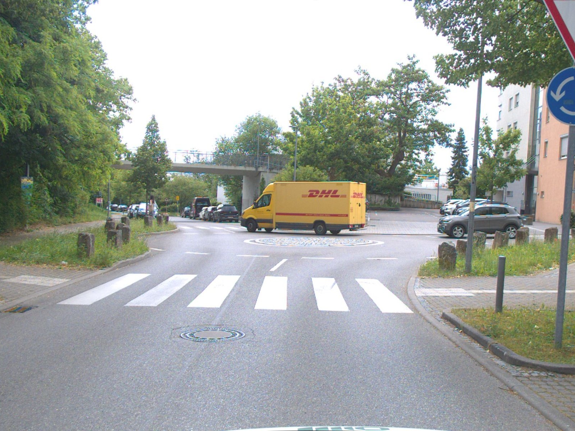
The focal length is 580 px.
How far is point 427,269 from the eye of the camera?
1377 centimetres

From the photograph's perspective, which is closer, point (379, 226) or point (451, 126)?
point (379, 226)

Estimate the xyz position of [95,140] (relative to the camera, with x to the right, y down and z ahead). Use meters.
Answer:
(-5.99, -2.24, 18.40)

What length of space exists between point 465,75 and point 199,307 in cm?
522

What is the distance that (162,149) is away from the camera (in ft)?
133

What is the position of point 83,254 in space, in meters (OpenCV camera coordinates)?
(-4.75, 0.87, 13.75)

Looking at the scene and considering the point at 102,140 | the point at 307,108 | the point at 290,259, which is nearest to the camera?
the point at 290,259

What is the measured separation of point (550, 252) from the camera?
17310 mm

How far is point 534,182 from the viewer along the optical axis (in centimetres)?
5277

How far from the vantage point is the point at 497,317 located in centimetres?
766

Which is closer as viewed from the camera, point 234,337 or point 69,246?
point 234,337

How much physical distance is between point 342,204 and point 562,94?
23.6 m

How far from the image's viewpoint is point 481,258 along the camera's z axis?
1515cm

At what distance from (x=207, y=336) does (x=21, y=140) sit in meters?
17.0

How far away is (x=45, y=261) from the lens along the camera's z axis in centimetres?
1320

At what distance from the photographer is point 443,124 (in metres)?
62.7

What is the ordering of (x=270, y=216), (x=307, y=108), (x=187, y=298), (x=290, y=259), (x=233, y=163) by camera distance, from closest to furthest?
(x=187, y=298) → (x=290, y=259) → (x=270, y=216) → (x=307, y=108) → (x=233, y=163)

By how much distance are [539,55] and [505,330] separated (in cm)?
374

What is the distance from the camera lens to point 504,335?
6677 millimetres

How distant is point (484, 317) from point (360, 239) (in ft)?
63.3

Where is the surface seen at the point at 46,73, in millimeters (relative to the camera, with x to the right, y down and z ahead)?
(-5954, -3348, 14608)

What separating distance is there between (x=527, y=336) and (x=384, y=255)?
461 inches

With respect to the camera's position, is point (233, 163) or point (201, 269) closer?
point (201, 269)
